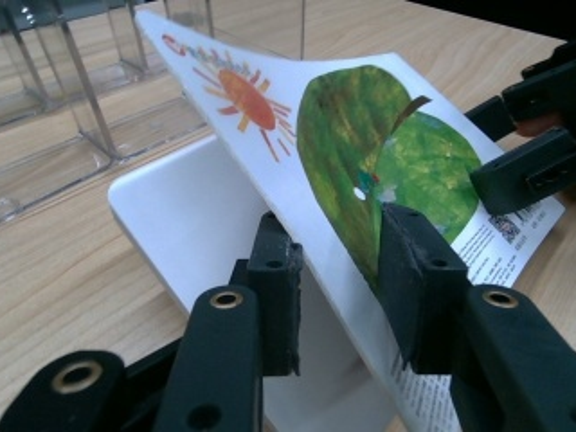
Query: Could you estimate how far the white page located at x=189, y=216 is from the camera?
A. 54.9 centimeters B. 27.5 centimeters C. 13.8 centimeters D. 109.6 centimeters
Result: C
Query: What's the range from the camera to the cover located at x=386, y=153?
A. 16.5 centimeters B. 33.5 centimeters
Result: A
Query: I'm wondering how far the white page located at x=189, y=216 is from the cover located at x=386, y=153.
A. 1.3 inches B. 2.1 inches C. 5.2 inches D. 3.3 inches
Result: D
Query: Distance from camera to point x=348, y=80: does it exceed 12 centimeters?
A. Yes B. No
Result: A
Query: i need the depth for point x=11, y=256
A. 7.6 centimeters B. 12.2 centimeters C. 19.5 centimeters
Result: C
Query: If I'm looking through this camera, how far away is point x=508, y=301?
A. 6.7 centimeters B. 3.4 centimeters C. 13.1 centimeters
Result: A
